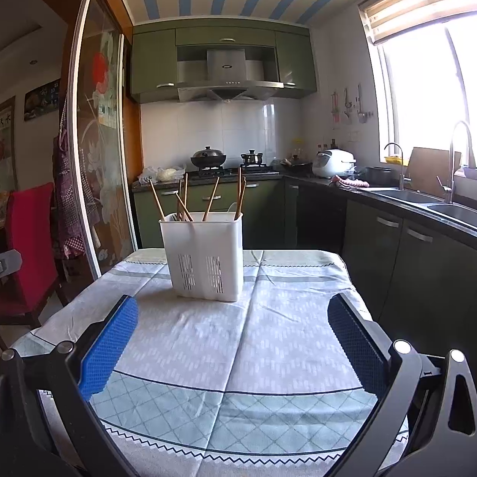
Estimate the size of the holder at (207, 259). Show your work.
Real size ~ 16.3 cm
Edges: (200, 213), (204, 299)
Size in pixels = sqrt((204 - 200)**2 + (299 - 213)**2) = 86 px
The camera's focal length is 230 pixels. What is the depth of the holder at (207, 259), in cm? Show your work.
Depth = focal length * real size / size in pixels = 230 * 16.3 / 86 = 43.6 cm
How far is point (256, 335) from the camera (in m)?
0.332
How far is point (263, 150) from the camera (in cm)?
234.6
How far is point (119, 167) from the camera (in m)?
1.532
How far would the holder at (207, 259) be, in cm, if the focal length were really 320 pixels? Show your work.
Depth = focal length * real size / size in pixels = 320 * 16.3 / 86 = 60.7 cm
